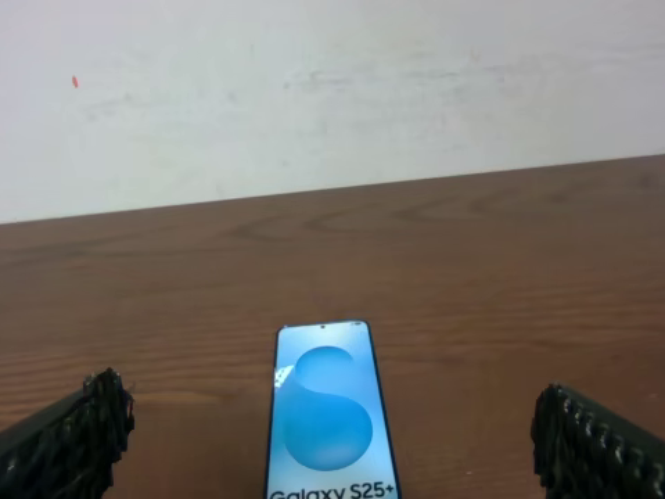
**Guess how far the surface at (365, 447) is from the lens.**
Close to 10.5 in.

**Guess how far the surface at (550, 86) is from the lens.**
Close to 23.8 in.

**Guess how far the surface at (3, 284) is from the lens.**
Close to 17.8 in.

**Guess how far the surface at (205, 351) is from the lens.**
Close to 13.9 in.

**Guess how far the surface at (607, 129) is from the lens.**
Close to 25.6 in.

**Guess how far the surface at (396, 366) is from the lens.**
Close to 13.0 in.

